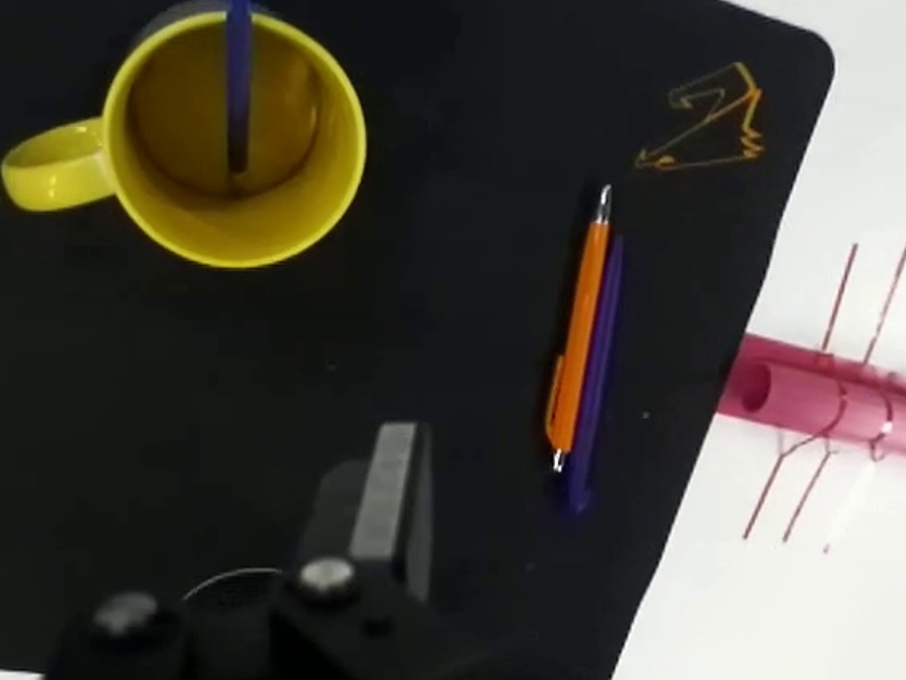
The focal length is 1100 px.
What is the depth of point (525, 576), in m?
0.549
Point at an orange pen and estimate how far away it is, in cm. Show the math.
Pixel: (565, 401)
Opposite edges: (554, 468), (602, 190)
Span in pixels = √((602 - 554)² + (468 - 190)²) = 282 px
True span ≈ 13.6 cm
Distance from the camera = focal length · true span / span in pixels = 1100 · 13.6 / 282 = 53.0 cm
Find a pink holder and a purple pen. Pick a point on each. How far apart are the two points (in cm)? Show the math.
Pink holder: at (815, 393), depth ≈ 53.5 cm
Purple pen: at (614, 257), depth ≈ 49.9 cm
Difference across the image ≈ 12.0 cm
Depth difference = 53.5 - 49.9 = 3.6 cm
Straight-line distance = √(difference across the image² + depth difference²) = √(12.0² + 3.6²) = 12.5 cm
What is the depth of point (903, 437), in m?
0.558
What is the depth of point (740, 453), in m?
0.562
